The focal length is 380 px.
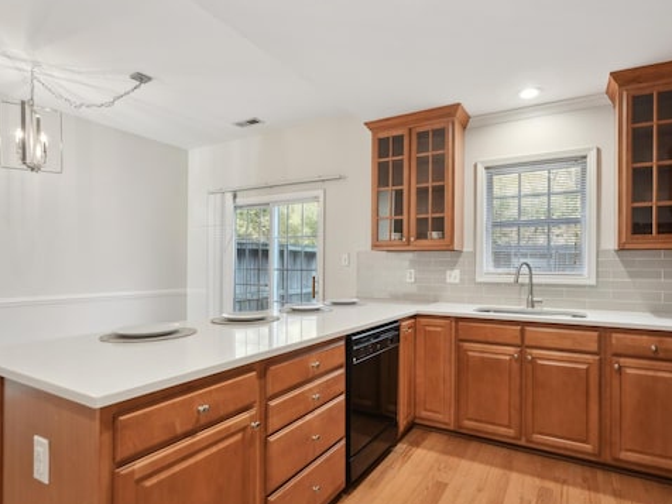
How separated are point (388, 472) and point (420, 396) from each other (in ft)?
1.99

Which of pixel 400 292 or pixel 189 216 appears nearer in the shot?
pixel 400 292

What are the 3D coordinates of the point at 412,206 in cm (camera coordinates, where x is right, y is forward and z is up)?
(66, 313, 37)

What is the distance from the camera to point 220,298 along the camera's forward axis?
478cm

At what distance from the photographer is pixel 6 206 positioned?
12.3ft

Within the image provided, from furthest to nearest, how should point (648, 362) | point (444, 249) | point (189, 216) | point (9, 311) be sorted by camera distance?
1. point (189, 216)
2. point (9, 311)
3. point (444, 249)
4. point (648, 362)

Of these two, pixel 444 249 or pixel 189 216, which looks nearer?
pixel 444 249

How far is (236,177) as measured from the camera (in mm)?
4652

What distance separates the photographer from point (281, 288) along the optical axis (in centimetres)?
428

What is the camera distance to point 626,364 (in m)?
1.97

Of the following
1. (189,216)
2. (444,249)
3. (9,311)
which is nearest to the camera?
(444,249)

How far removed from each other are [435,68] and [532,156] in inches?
42.5

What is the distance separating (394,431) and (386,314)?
759 millimetres

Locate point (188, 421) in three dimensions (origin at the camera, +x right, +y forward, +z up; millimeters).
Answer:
(-446, 1235, -526)

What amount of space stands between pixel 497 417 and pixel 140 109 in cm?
404

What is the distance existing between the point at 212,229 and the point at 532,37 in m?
3.92

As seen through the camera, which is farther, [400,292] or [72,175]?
[72,175]

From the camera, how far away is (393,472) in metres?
2.21

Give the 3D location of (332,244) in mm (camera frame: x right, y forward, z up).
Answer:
(-10, 3832, 67)

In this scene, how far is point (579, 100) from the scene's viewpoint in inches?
104

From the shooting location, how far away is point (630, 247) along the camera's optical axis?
7.31 feet

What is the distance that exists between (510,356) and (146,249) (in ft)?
13.6

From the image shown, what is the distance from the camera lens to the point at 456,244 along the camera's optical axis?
2.99 metres
